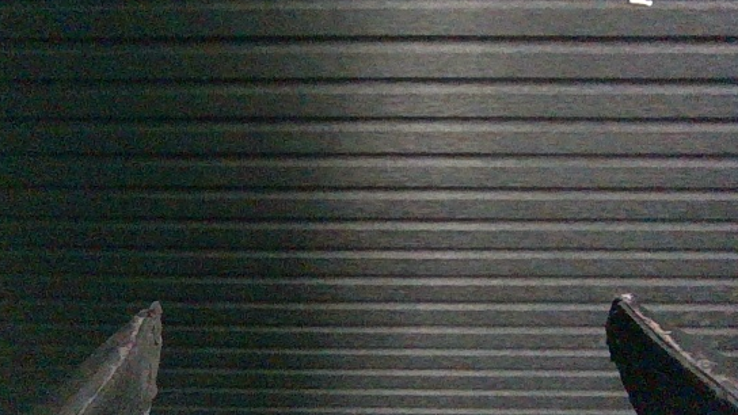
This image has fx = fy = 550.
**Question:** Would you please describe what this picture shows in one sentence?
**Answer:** The picture shows a dark grey surface with horizontal ridges, lit more brightly towards the right, with two gripper fingers reaching in from the bottom corners.

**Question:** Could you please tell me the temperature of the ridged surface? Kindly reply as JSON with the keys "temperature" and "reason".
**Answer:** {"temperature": null, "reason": "The temperature of the surface can't be told from a photo."}

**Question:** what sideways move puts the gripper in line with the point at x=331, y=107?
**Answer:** It's 10 mm left.

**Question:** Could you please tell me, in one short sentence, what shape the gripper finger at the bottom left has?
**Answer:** It tapers upwards to a narrow tip.

